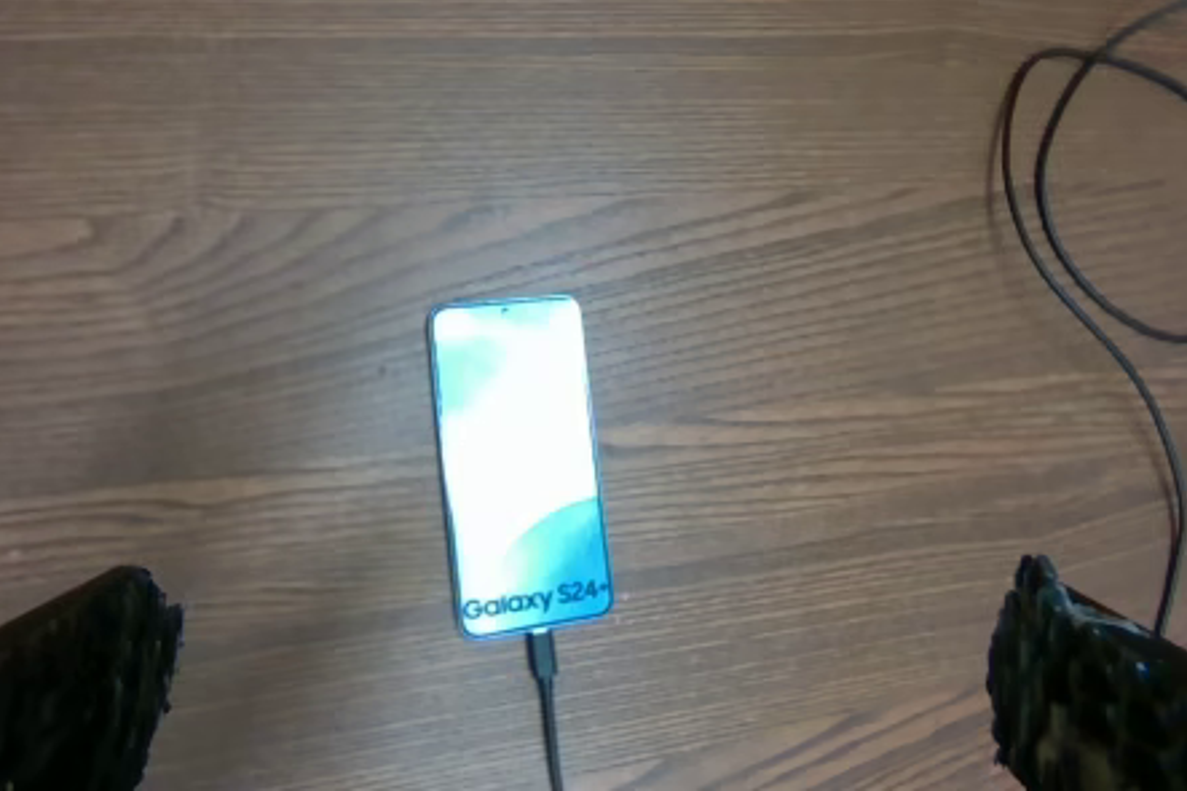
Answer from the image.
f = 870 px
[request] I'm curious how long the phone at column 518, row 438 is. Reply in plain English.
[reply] In real life, the phone at column 518, row 438 is about 15.8 cm long.
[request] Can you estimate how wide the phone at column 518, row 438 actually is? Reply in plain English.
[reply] For the phone at column 518, row 438, the width is 7.4 cm.
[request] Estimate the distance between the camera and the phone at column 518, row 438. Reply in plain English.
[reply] The distance from the camera to the phone at column 518, row 438 is 42.4 cm.
